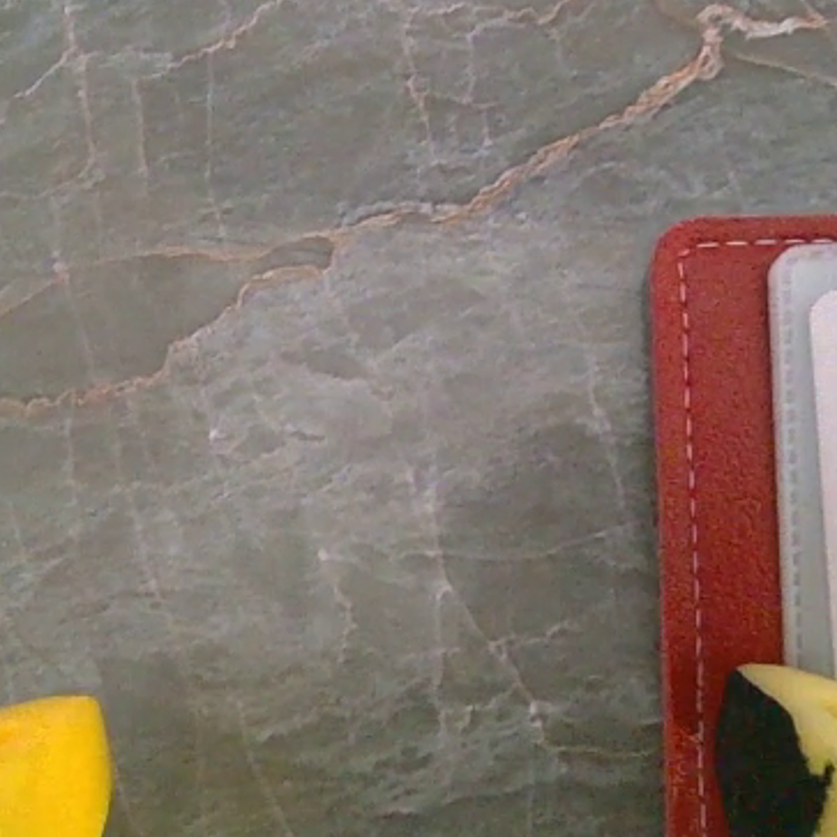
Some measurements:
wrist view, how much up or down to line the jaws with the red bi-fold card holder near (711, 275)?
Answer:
Estimate: 1.5 inches up.
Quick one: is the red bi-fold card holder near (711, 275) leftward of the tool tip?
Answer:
no
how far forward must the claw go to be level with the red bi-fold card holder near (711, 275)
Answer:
Estimated 1.2 inches.
